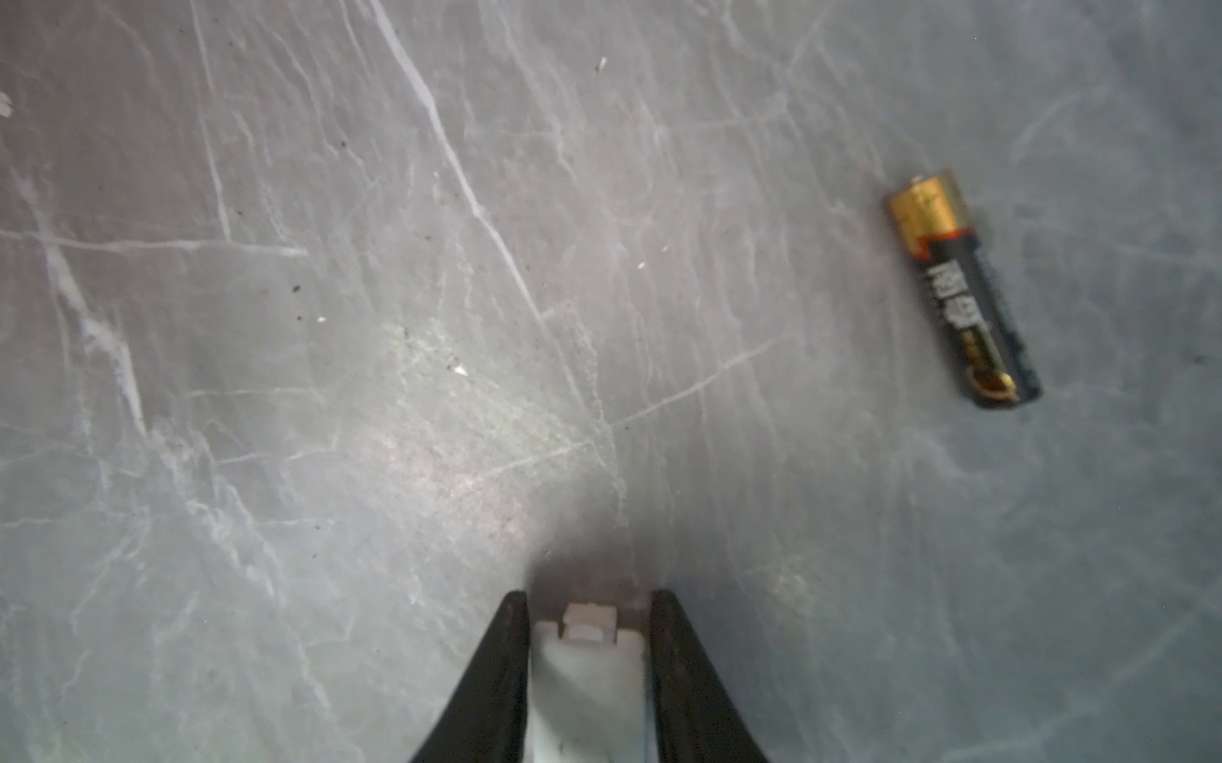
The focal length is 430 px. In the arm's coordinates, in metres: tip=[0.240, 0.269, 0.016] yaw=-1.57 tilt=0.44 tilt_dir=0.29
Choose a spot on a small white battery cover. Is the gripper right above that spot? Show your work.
Small white battery cover: at (585, 680)
Going straight down, the gripper lands at: (591, 613)
Error right in the picture: about -0.001 m
Error up in the picture: about -0.010 m
Picture right, in the arm's axes = (cos(yaw), sin(yaw)) = (cos(-1.57), sin(-1.57)) = (0.001, -1.000)
Picture up, in the arm's axes = (-sin(yaw), cos(yaw)) = (1.000, 0.001)
Move = error right * picture right + error up * picture up = -0.001 * (0.001, -1.000) + (-0.010) * (1.000, 0.001) = (-0.010, 0.001) m
Target = tip + move = (0.240, 0.269) + (-0.010, 0.001) = (0.230, 0.270) m
Distance to move = sqrt((-0.010)^2 + 0.001^2) = 0.010 m
Lined up (within 0.02 m)? 0.010 < 0.02, so yes
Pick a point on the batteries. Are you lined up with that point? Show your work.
Batteries: at (963, 292)
Going straight down, the gripper lands at: (591, 613)
Error right in the picture: about 0.070 m
Error up in the picture: about 0.064 m
Picture right, in the arm's axes = (cos(yaw), sin(yaw)) = (cos(-1.57), sin(-1.57)) = (0.001, -1.000)
Picture up, in the arm's axes = (-sin(yaw), cos(yaw)) = (1.000, 0.001)
Move = error right * picture right + error up * picture up = 0.070 * (0.001, -1.000) + 0.064 * (1.000, 0.001) = (0.064, -0.070) m
Target = tip + move = (0.240, 0.269) + (0.064, -0.070) = (0.304, 0.199) m
Distance to move = sqrt(0.064^2 + (-0.070)^2) = 0.095 m
Lined up (within 0.02 m)? 0.095 >= 0.02, so no
